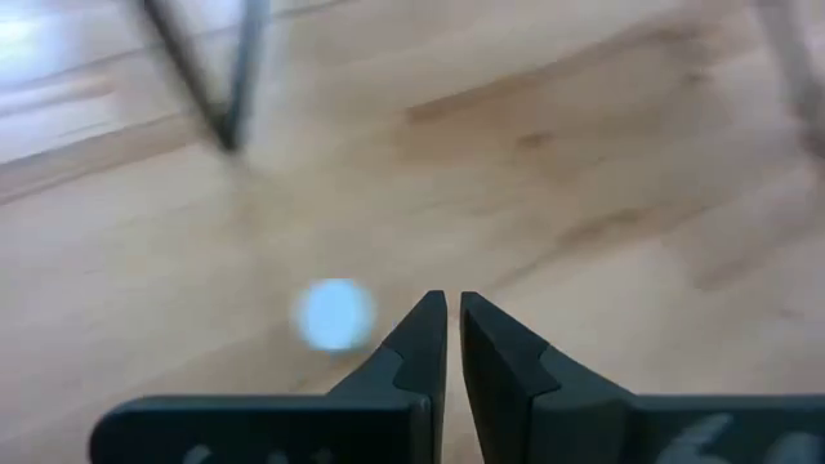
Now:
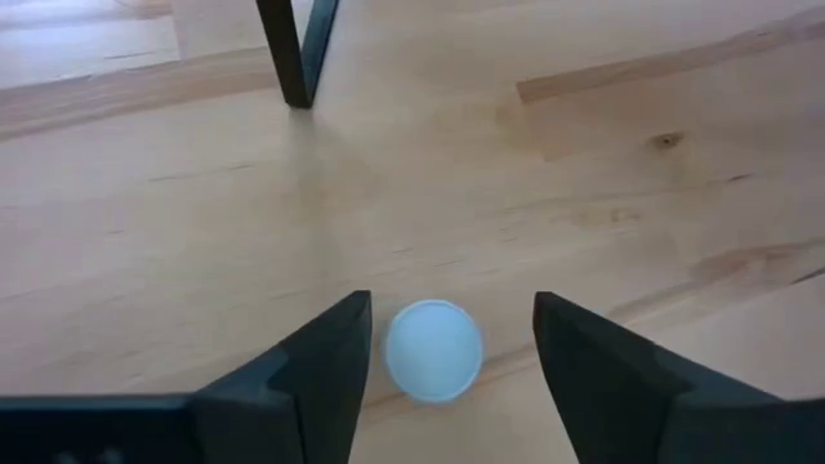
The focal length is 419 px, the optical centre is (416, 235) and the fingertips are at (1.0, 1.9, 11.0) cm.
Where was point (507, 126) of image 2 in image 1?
[401, 147]
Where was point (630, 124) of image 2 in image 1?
[501, 130]
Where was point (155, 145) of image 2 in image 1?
[112, 198]
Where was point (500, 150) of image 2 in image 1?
[397, 166]
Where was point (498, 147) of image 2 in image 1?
[394, 164]
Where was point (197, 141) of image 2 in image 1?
[147, 191]
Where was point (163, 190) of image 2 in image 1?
[125, 232]
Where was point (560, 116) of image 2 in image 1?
[442, 133]
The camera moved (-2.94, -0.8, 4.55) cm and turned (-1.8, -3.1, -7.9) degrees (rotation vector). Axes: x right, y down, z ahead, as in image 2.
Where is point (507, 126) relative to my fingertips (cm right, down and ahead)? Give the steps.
In image 1: (401, 147)
Lens distortion: small
With the camera's turn undone = (401, 147) rotated by (1.8, 3.1, 7.9) degrees = (437, 133)
Parallax in x = 437 - 507 = -70 px
Pixels from centre = 437 - 416 = 21 px
Depth = (focal length · move right - pixels from centre · move ahead) / parallax = (419 · (-2.94) - 21 · 4.55) / (-70) = (-1231.86 - 95.55) / (-70) = -1327.41 / (-70) = 19.0 cm
Right of the camera = (x - centre x) · depth / focal length = (507 - 416) · 19.0 / 419 = 4.1 cm
Down from the camera = (y - centre y) · depth / focal length = (126 - 235) · 19.0 / 419 = -4.9 cm
Offset = (right, down, depth) - fingertips = (4.1, -4.9, 19.0) - (1.0, 1.9, 11.0) = (3.1, -6.8, 8.0) cm
Between the fingers? no
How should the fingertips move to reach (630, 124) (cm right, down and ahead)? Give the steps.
In image 1: (501, 130)
Lens distortion: small
With the camera's turn undone = (501, 130) rotated by (1.8, 3.1, 7.9) degrees = (541, 129)
Parallax in x = 541 - 630 = -89 px
Pixels from centre = 541 - 416 = 125 px
Depth = (focal length · move right - pixels from centre · move ahead) / parallax = (419 · (-2.94) - 125 · 4.55) / (-89) = (-1231.86 - 568.75) / (-89) = -1800.61 / (-89) = 20.2 cm
Right of the camera ≈ 10.5 cm
Down from the camera ≈ -5.4 cm
Offset = (right, down, depth) - fingertips = (10.5, -5.4, 20.2) - (1.0, 1.9, 11.0) = (9.5, -7.3, 9.2) cm
Between the fingers? no
